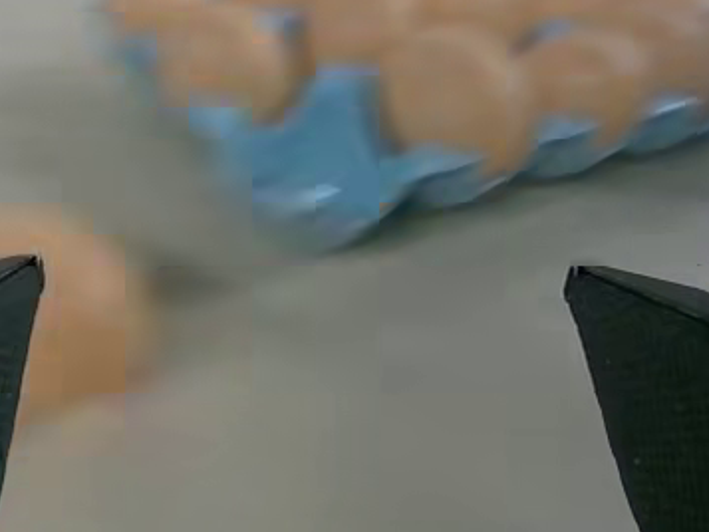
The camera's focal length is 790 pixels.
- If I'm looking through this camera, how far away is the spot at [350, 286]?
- It's about 20.4 centimeters away.
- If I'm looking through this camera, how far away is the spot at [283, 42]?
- It's about 22.5 centimeters away.
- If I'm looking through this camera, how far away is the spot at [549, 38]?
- It's about 25.6 centimeters away.
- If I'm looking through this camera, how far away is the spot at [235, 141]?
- It's about 20.7 centimeters away.
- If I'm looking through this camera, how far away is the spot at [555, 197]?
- It's about 25.4 centimeters away.
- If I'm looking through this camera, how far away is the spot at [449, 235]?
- It's about 23.0 centimeters away.
